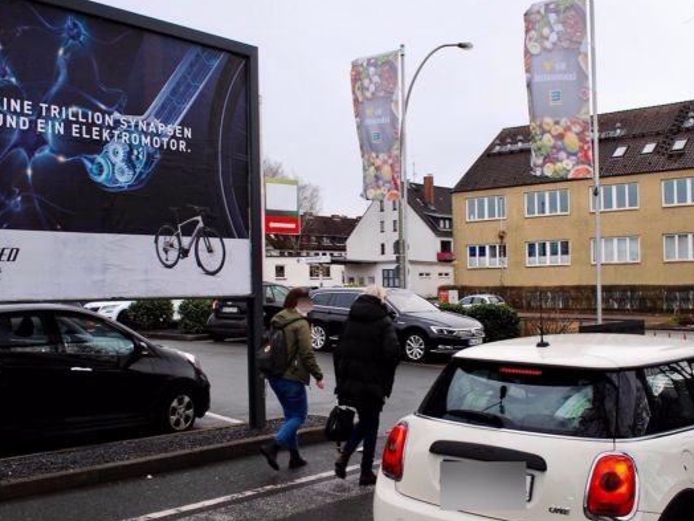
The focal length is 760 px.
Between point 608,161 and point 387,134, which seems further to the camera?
point 608,161

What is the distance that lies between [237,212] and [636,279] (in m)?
42.6

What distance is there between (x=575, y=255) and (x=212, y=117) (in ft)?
145

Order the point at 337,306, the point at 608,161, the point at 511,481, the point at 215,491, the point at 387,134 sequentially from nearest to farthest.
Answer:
the point at 511,481, the point at 215,491, the point at 337,306, the point at 387,134, the point at 608,161

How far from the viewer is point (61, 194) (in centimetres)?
733

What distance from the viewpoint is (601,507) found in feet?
11.2

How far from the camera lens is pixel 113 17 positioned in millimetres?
7811

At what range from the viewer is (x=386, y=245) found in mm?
73380

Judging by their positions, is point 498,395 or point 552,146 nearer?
point 498,395

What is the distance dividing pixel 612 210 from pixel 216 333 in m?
33.9

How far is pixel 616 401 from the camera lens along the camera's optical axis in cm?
373

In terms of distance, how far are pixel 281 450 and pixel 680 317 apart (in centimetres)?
3494

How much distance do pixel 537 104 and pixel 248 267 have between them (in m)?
13.2

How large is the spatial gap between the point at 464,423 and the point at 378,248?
231ft

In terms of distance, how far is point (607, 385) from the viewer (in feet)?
12.4

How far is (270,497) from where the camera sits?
20.6ft

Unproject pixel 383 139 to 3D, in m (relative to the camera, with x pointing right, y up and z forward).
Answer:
(1.14, 3.74, 23.77)

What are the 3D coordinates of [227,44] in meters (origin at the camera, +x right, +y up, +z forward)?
(-1.37, 2.48, 8.89)

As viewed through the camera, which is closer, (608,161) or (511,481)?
(511,481)

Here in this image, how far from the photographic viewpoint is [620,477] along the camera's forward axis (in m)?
3.44

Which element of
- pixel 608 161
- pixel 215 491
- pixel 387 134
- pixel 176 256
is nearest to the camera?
pixel 215 491

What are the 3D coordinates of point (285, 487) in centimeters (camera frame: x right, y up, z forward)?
(-54, -198, 661)

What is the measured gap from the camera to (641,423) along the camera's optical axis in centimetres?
373
